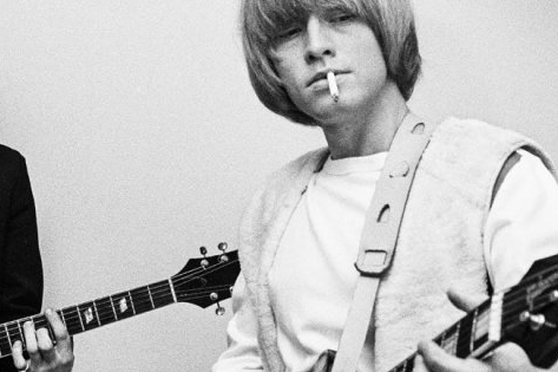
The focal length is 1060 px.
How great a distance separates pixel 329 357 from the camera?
152 centimetres

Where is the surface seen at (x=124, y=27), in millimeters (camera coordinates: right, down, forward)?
(-393, -401, 2693)

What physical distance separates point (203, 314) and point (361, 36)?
121cm

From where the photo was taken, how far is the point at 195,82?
8.78 feet

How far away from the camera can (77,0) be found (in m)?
2.70

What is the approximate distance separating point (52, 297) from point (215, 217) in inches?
18.0

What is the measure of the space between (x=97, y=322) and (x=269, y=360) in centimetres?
48

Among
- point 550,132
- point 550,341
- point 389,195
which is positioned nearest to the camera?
point 550,341

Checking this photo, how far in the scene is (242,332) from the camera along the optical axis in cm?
179

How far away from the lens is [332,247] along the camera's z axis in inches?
63.4

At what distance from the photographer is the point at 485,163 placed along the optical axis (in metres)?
1.45

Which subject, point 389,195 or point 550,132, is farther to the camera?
point 550,132

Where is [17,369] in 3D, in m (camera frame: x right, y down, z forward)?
(-0.52, 0.36, 2.06)

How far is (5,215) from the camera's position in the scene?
2126 mm

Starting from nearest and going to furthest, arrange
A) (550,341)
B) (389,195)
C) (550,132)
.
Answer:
(550,341)
(389,195)
(550,132)

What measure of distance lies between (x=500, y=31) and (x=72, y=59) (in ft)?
3.47

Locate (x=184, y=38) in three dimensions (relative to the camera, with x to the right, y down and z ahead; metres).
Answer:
(-0.24, -0.37, 2.68)

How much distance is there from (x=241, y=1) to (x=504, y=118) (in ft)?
3.23

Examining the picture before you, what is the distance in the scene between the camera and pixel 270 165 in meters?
2.66

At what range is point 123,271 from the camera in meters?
2.65

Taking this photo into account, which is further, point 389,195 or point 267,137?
point 267,137

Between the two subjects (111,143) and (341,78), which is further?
(111,143)

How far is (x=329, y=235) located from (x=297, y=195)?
13 cm
